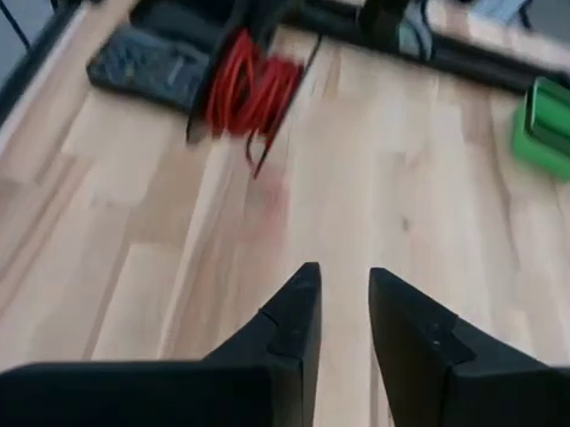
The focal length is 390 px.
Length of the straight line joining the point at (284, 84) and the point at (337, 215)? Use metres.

0.249 metres

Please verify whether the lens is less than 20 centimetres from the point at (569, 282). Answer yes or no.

No

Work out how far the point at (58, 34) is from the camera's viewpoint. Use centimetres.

43.2 centimetres

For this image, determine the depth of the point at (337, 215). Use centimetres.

39.6 centimetres

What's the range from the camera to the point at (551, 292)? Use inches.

16.0 inches

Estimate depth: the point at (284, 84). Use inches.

6.3 inches

